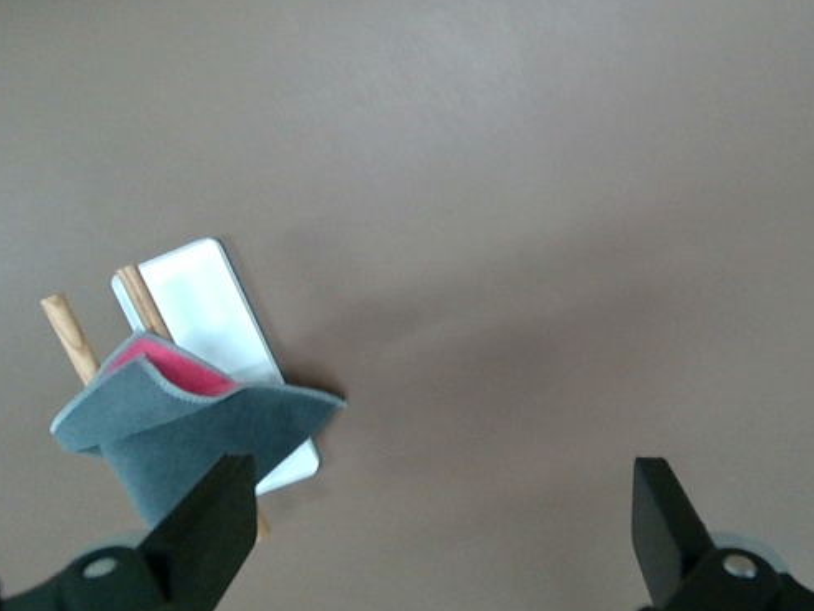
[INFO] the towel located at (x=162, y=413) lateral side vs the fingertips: left
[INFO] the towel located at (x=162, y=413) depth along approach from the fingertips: 27.8 centimeters
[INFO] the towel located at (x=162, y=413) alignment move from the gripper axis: left 22.1 centimeters, then down 9.5 centimeters
